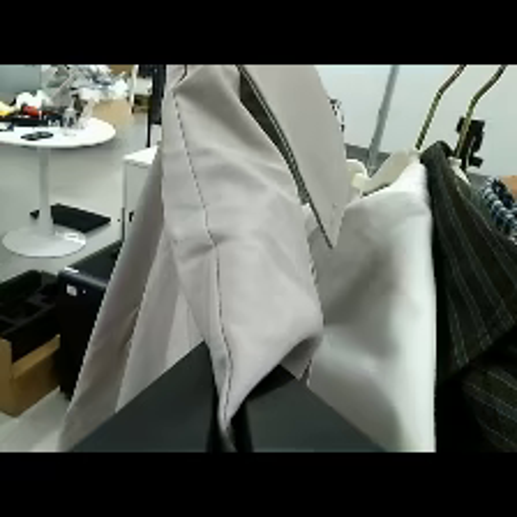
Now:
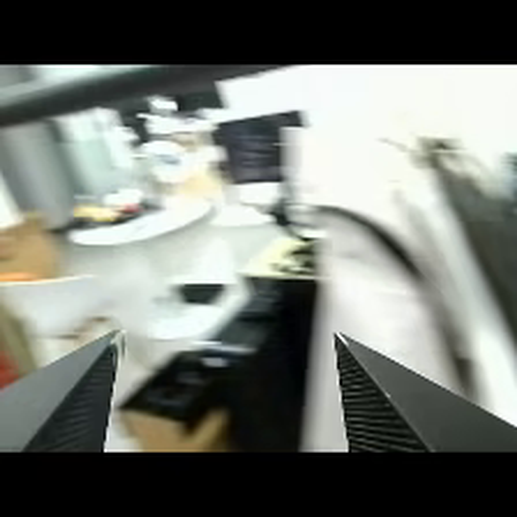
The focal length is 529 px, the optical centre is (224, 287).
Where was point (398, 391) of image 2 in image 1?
on the gripper
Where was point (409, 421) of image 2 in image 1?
on the gripper
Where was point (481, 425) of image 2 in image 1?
on the gripper
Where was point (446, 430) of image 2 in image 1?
on the gripper
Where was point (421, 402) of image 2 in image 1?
on the gripper
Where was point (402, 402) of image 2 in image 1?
on the gripper
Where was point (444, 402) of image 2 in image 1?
on the gripper
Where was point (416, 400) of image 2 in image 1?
on the gripper
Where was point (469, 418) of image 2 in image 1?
on the gripper
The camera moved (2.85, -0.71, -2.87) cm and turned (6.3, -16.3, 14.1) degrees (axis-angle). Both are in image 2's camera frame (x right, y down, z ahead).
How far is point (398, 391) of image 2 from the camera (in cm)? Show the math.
Match in image 1: it moves with the camera, so can't triangulate
Estimated depth ≈ 10.9 cm
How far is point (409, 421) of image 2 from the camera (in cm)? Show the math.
Match in image 1: it moves with the camera, so can't triangulate
Estimated depth ≈ 9.7 cm
